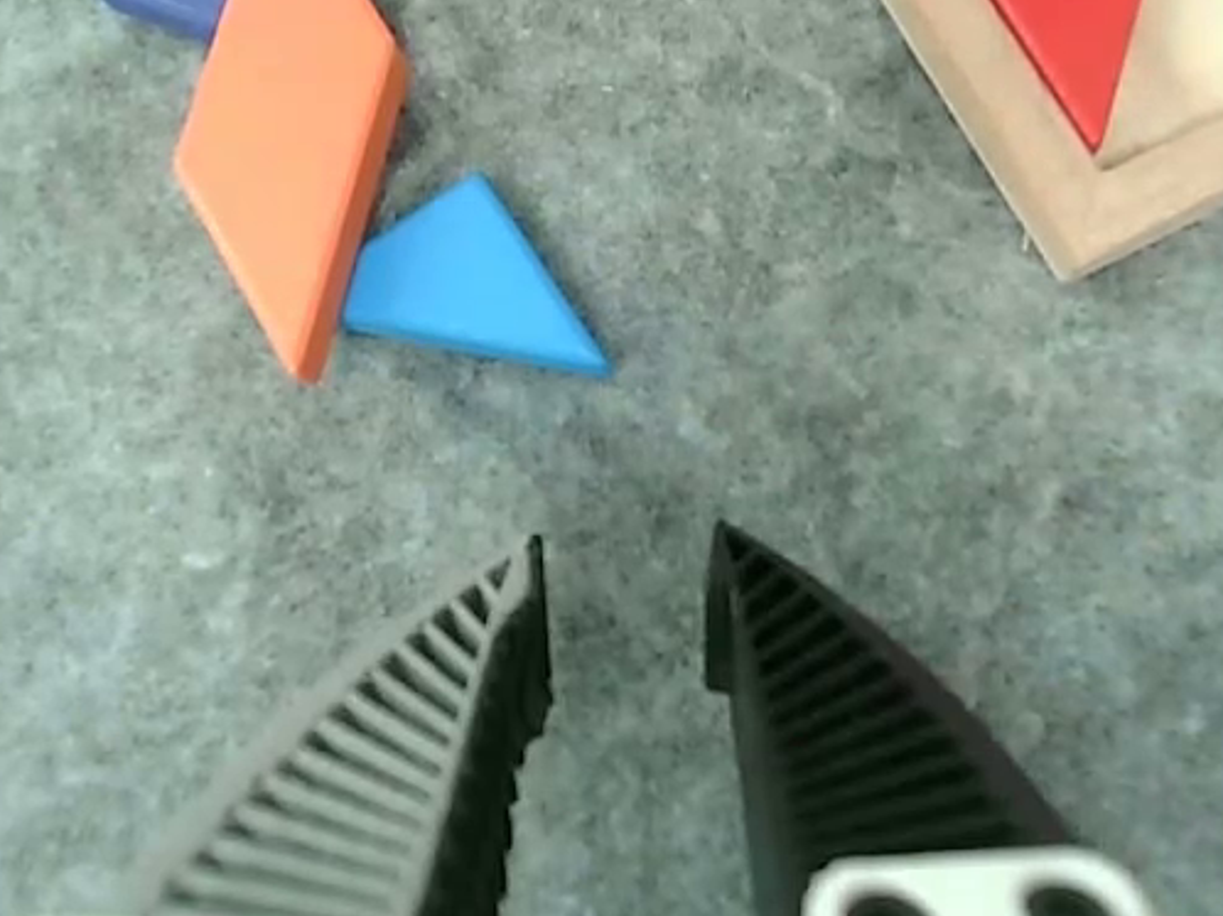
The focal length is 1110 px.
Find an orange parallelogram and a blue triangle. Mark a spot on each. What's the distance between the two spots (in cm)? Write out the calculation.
Orange parallelogram: pixel (291, 114), depth ≈ 14.7 cm
Blue triangle: pixel (467, 278), depth ≈ 15.0 cm
Offset across the image ≈ 3.1 cm
Depth offset = 15.0 − 14.7 = 0.3 cm
Distance = √(offset across the image² + depth offset²) = √(3.1² + 0.3²) = 3.1 cm
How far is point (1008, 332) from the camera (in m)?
0.155
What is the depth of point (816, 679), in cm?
10.4
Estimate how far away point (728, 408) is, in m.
0.154
